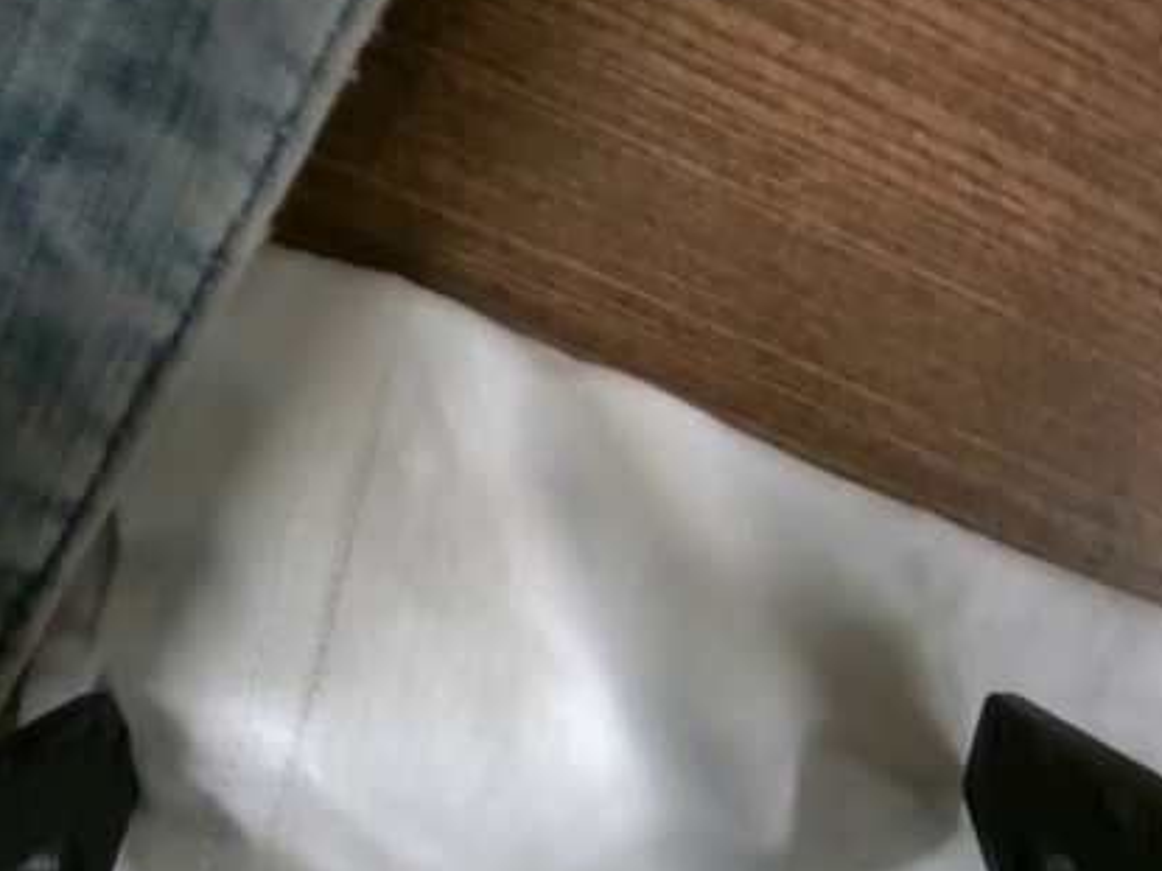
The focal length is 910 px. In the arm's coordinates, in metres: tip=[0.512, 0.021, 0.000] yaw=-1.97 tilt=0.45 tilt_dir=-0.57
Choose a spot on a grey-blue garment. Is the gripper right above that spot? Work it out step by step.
Grey-blue garment: at (9, 105)
Spot straight below the gripper: (541, 710)
Gap right in the image ≈ -0.045 m
Gap up in the image ≈ 0.059 m
Image right, in the arm's axes = (cos(yaw), sin(yaw)) = (cos(-1.97), sin(-1.97)) = (-0.389, -0.921)
Image up, in the arm's axes = (-sin(yaw), cos(yaw)) = (0.921, -0.389)
Move = gap right × image right + gap up × image up = -0.045 × (-0.389, -0.921) + 0.059 × (0.921, -0.389) = (0.072, 0.018) m
Target = tip + move = (0.512, 0.021) + (0.072, 0.018) = (0.584, 0.039) m
Distance to move = √(0.072² + 0.018²) = 0.074 m
Lined up (within 0.02 m)? 0.074 ≥ 0.02, so no
